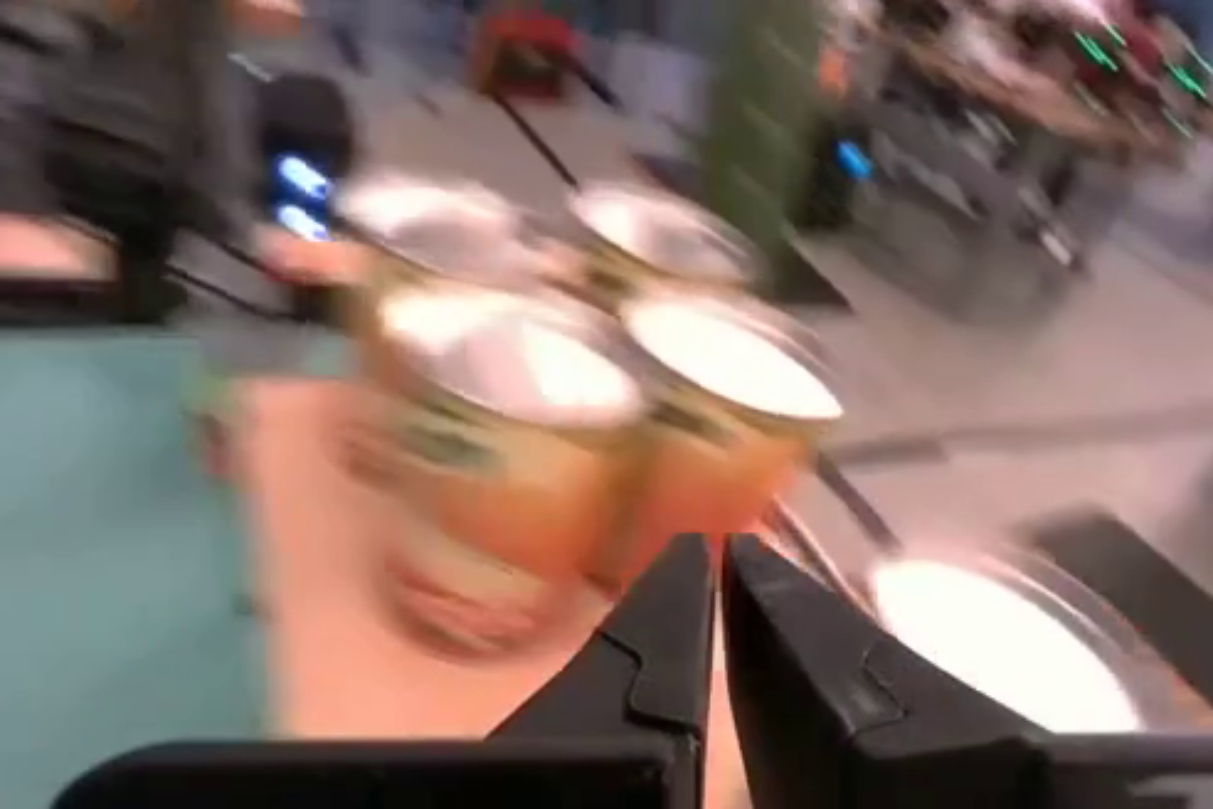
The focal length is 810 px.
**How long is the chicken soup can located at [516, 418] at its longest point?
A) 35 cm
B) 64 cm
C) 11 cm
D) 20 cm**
C

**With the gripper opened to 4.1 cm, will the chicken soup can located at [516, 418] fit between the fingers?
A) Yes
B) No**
B

